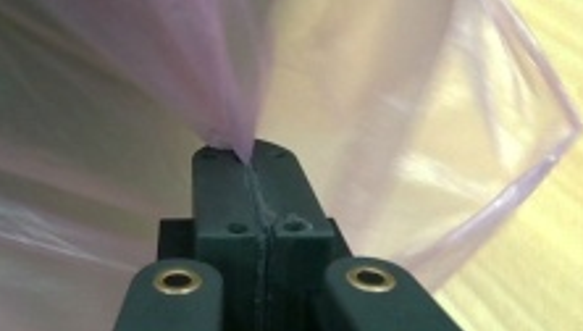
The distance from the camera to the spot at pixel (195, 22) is 10.9 centimetres.
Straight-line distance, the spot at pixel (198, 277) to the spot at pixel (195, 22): 5.7 centimetres.
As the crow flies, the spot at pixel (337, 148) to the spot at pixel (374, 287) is 12.1 centimetres.
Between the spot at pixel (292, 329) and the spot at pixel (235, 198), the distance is 2.1 centimetres.
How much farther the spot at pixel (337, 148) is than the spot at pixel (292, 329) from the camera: 11.0 centimetres.
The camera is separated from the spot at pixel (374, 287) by 7.3 centimetres.
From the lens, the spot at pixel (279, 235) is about 7.9 centimetres away.
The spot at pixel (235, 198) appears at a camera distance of 9.0 centimetres.
